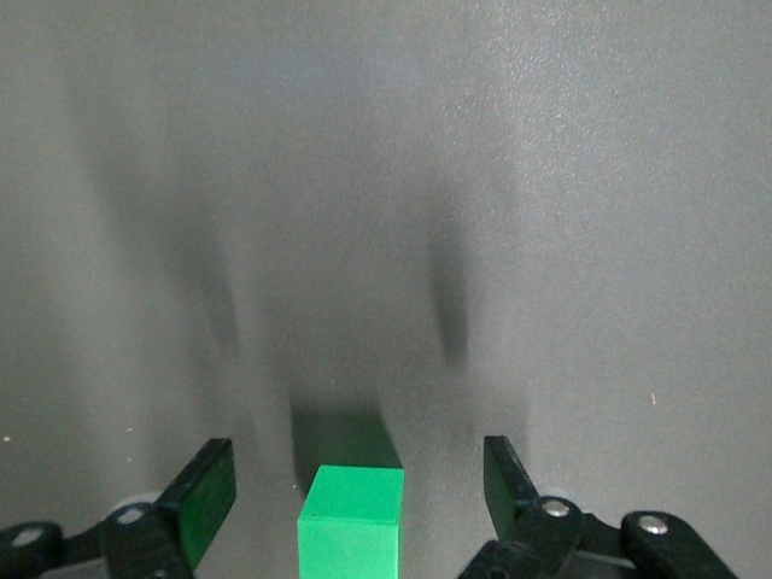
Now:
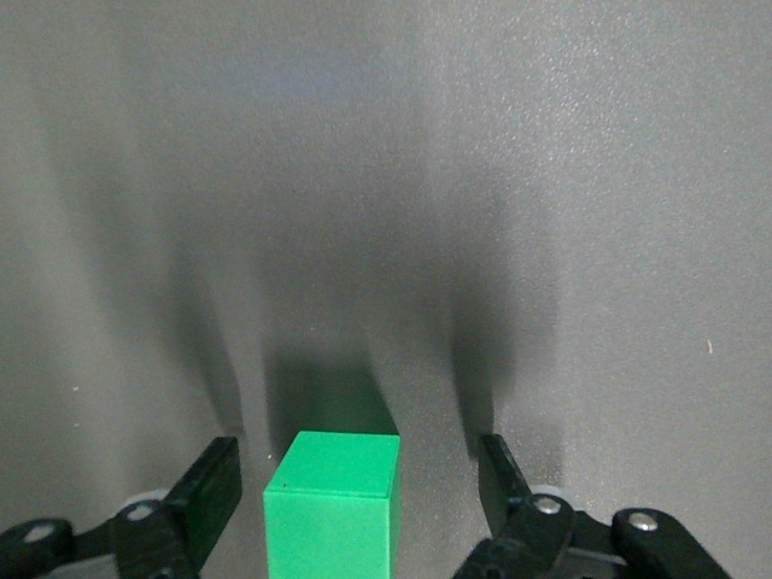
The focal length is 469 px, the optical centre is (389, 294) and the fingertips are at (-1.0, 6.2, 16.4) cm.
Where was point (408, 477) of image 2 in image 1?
[410, 504]
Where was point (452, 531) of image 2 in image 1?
[444, 544]
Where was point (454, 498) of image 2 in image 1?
[447, 519]
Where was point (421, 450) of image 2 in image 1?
[421, 480]
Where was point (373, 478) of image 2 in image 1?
[384, 507]
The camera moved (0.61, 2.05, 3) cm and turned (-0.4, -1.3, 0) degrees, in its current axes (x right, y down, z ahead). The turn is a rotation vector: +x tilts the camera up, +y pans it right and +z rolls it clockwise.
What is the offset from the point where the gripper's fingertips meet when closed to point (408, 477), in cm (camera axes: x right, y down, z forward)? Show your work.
Match in image 1: (410, 504)
Lens distortion: small, but there's too little parallax to triangulate reliably
Depth by eye ≈ 15.3 cm
Right of the camera = (x - centre x) * depth / focal length = (408 - 389) * 15.3 / 469 = 0.6 cm
Down from the camera = (y - centre y) * depth / focal length = (477 - 294) * 15.3 / 469 = 6.0 cm
From the fingertips = (right, down, depth) - fingertips = (0.6, 6.0, 15.3) - (-1.0, 6.2, 16.4) = (1.6, -0.2, -1.1) cm
Between the fingers? yes
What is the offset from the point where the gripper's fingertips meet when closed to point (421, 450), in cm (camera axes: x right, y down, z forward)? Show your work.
Match in image 1: (421, 480)
Lens distortion: small
With the camera's turn undone = (421, 480) rotated by (0.4, 1.3, 0) degrees = (432, 477)
Parallax in y = 477 - 450 = 27 px
Pixels from centre = 477 - 294 = 183 px
Depth = (focal length * move down - pixels from centre * move ahead) / parallax = (469 * 2.05 - 183 * 3) / 27 = (961.45 - 549) / 27 = 412.45 / 27 = 15.3 cm
Right of the camera = (x - centre x) * depth / focal length = (421 - 389) * 15.3 / 469 = 1.0 cm
Down from the camera = (y - centre y) * depth / focal length = (450 - 294) * 15.3 / 469 = 5.1 cm
From the fingertips = (right, down, depth) - fingertips = (1.0, 5.1, 15.3) - (-1.0, 6.2, 16.4) = (2.0, -1.1, -1.1) cm
Between the fingers? maybe
